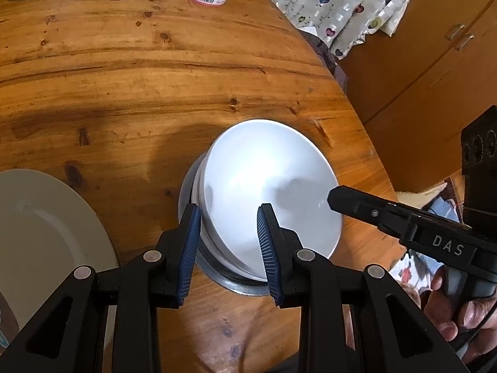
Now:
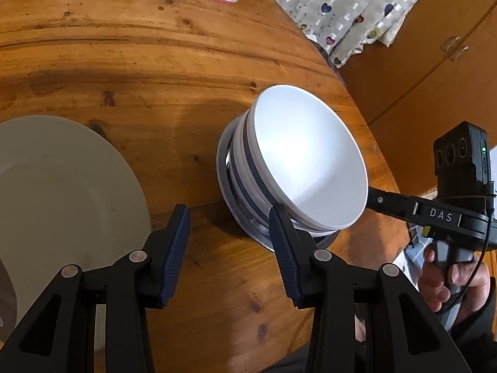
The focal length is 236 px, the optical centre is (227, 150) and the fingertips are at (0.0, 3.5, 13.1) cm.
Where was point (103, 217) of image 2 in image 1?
[77, 261]
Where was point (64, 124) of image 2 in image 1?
[38, 177]
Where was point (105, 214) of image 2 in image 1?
[78, 259]
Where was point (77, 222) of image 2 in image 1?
[57, 265]
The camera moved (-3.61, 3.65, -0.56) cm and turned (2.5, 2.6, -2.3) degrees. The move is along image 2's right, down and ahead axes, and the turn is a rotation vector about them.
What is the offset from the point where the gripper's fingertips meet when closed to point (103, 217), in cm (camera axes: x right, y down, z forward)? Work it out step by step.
Match in image 1: (77, 261)
Lens distortion: too large to triangulate
Estimated depth: about 12.0 cm
Right of the camera: about -7.2 cm
Down from the camera: about 3.9 cm
Offset = (right, down, depth) - fingertips = (-7.2, 3.9, 12.0) - (0.0, 3.5, 13.1) = (-7.2, 0.4, -1.1) cm
Between the fingers? no
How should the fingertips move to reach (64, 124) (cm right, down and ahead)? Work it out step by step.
Match in image 1: (38, 177)
Lens distortion: too large to triangulate
Estimated depth: about 12.8 cm
Right of the camera: about -10.7 cm
Down from the camera: about -1.7 cm
Offset = (right, down, depth) - fingertips = (-10.7, -1.7, 12.8) - (0.0, 3.5, 13.1) = (-10.7, -5.2, -0.3) cm
Between the fingers? no
